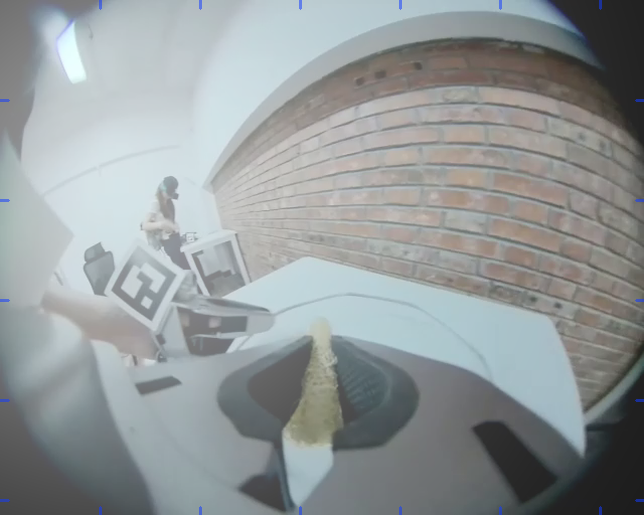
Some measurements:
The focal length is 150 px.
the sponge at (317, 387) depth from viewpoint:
0.083 m
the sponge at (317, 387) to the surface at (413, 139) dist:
0.539 m
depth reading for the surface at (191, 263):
1.206 m
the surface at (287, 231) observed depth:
0.847 m
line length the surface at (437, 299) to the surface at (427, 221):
0.220 m
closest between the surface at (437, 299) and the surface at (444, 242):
the surface at (437, 299)
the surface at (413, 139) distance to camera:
0.317 m
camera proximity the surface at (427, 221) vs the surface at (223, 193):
the surface at (427, 221)
